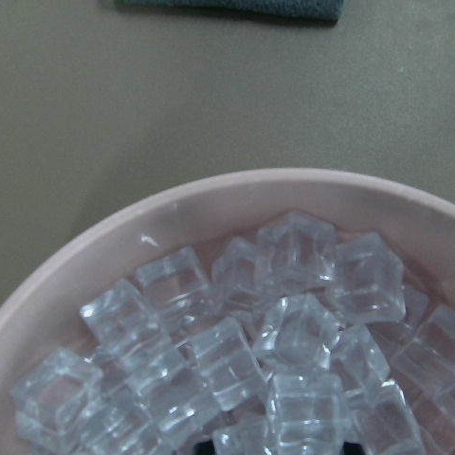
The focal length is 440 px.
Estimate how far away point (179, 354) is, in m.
0.16
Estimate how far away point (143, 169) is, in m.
0.22
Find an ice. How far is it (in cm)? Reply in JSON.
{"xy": [294, 264], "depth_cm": 15.3}
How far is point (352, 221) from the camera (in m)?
0.14
